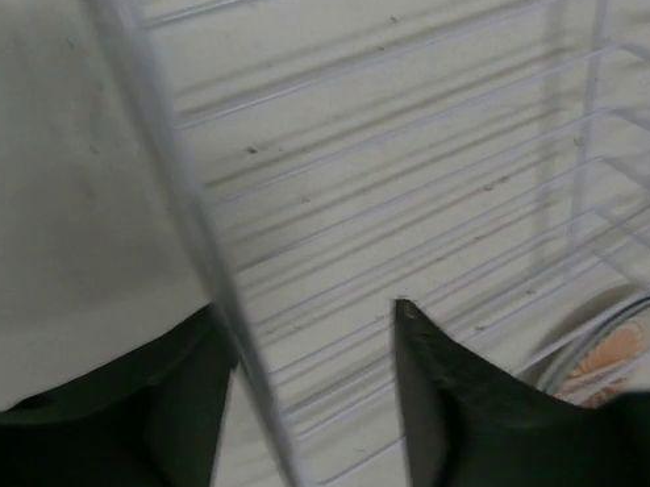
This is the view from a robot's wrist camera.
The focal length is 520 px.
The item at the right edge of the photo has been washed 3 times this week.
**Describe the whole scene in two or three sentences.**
A white wire rack stretches across the view in front of a pale surface dotted with small dark specks. At the lower right, part of a round dish with an orange pattern shows behind the wires. Two dark gripper fingers reach in from the bottom of the frame.

**Figure out whether pixel (523, 273) or pixel (174, 371) is nearer the camera.**
Pixel (174, 371)

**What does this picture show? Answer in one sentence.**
It shows a close view of a white wire rack over a speckled pale surface, with part of a round, orange-patterned dish at the right and dark gripper fingers at the bottom.

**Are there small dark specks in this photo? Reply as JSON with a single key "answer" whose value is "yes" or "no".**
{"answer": "yes"}

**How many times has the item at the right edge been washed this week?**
3 times

